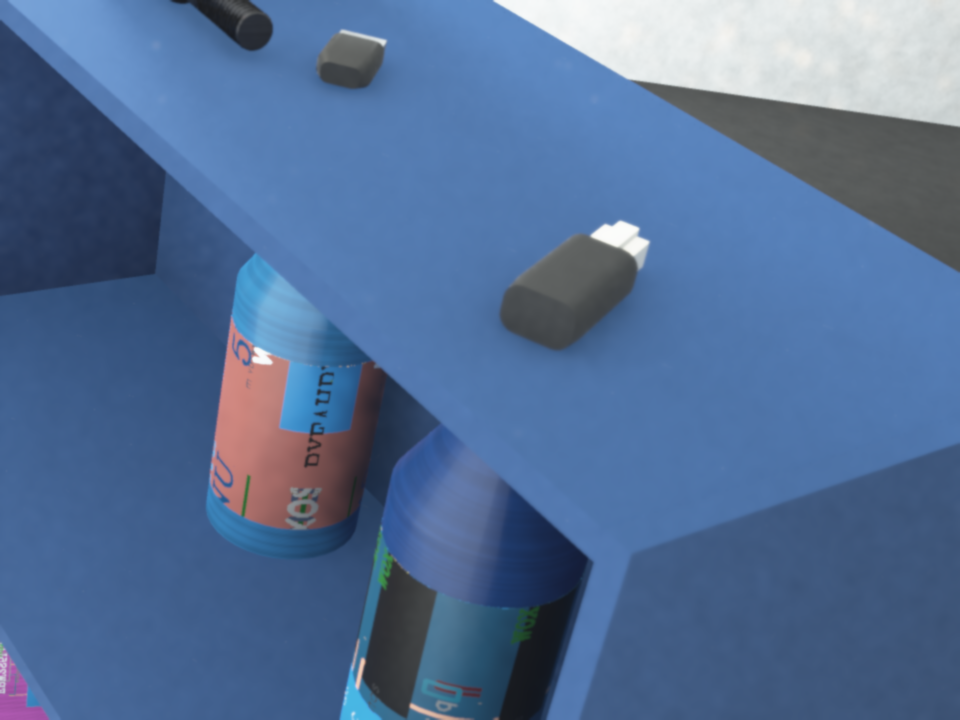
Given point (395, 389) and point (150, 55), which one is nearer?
point (150, 55)

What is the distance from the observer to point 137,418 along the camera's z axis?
654mm

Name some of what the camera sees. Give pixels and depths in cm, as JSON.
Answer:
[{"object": "plug", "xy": [574, 286], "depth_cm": 31.7}]

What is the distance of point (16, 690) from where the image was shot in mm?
687

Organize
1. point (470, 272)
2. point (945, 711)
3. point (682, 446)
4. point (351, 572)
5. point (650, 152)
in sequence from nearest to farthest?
point (682, 446) < point (470, 272) < point (945, 711) < point (650, 152) < point (351, 572)

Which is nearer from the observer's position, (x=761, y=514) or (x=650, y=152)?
(x=761, y=514)

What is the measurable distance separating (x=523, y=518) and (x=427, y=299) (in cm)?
12.1

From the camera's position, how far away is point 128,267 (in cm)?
75.6

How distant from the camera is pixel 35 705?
0.69 metres

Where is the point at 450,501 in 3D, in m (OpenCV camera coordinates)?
(-0.008, 0.041, 0.430)

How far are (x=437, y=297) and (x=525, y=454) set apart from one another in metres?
0.06

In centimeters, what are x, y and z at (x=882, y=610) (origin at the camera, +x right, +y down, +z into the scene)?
(9.1, 5.7, 33.8)

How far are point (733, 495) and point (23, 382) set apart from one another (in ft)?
1.49

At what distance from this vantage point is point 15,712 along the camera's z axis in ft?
2.28

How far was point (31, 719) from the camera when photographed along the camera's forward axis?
699 millimetres

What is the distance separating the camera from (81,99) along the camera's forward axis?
0.69m

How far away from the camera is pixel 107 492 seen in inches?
23.81

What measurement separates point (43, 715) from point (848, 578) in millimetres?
490
